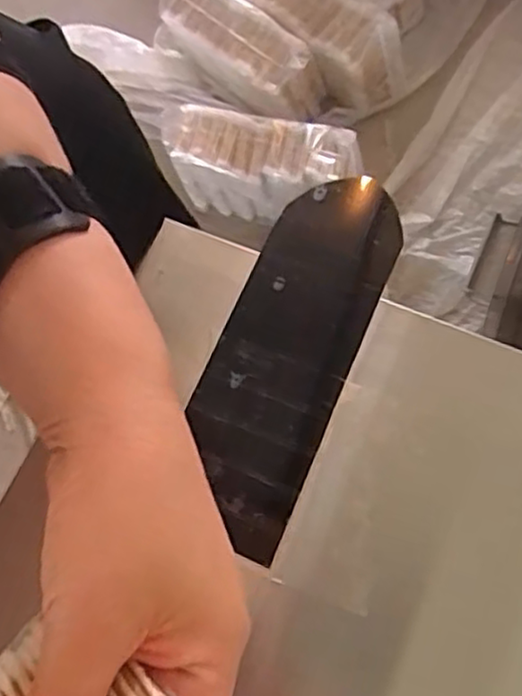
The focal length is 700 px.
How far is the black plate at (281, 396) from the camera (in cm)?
30.9
